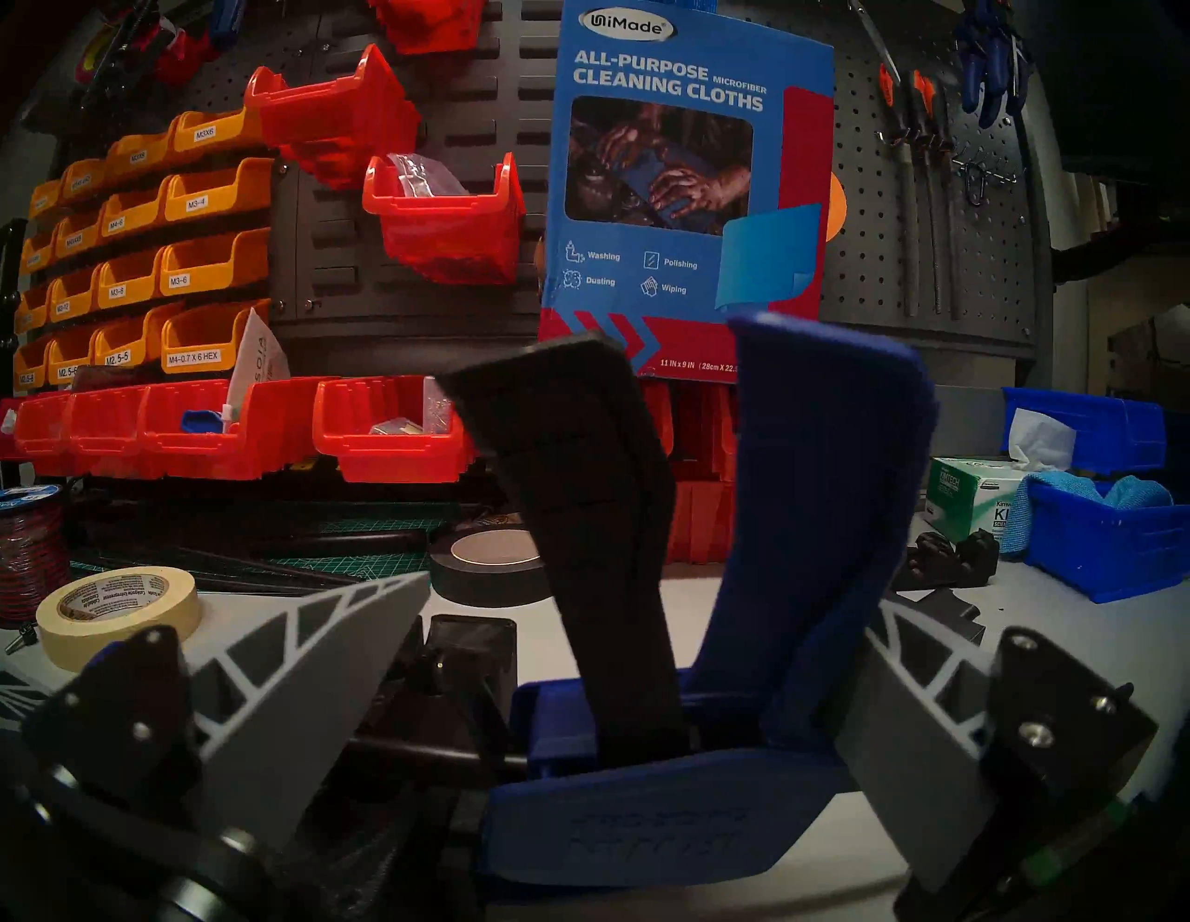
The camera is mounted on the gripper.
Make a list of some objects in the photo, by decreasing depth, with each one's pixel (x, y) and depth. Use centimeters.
1. yellow plastic bin: [229, 260], 41.0 cm
2. green white wipes box: [964, 497], 39.3 cm
3. yellow plastic bin: [246, 187], 37.2 cm
4. yellow plastic bin: [201, 133], 34.1 cm
5. red plastic bin: [272, 431], 32.8 cm
6. red plastic bin: [345, 411], 31.8 cm
7. red plastic bin: [467, 239], 31.5 cm
8. black tape roll: [496, 566], 31.4 cm
9. red plastic bin: [333, 129], 30.2 cm

